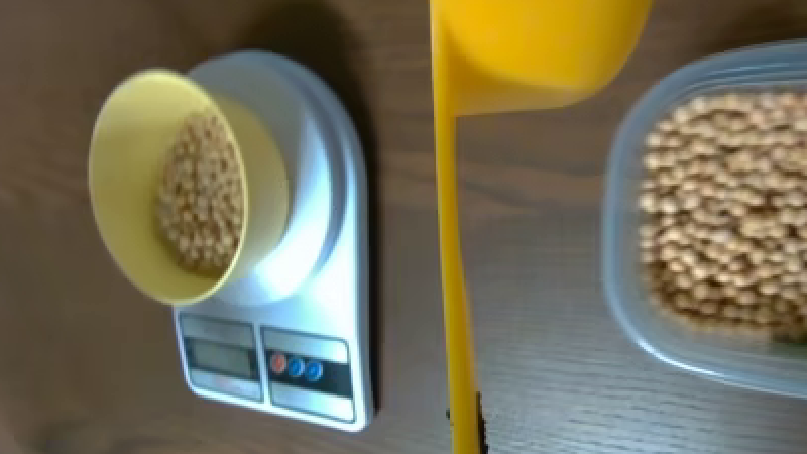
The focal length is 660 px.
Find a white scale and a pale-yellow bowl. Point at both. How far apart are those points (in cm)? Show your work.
White scale: at (275, 331), depth ≈ 40.6 cm
Pale-yellow bowl: at (158, 97), depth ≈ 34.7 cm
Difference in the image plane ≈ 13.4 cm
Depth difference = 40.6 - 34.7 = 5.9 cm
Straight-line distance = sqrt(difference in the image plane^2 + depth difference^2) = sqrt(13.4^2 + 5.9^2) = 14.6 cm
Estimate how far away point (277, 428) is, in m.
0.451
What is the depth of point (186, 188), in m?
0.375
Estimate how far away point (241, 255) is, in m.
0.326
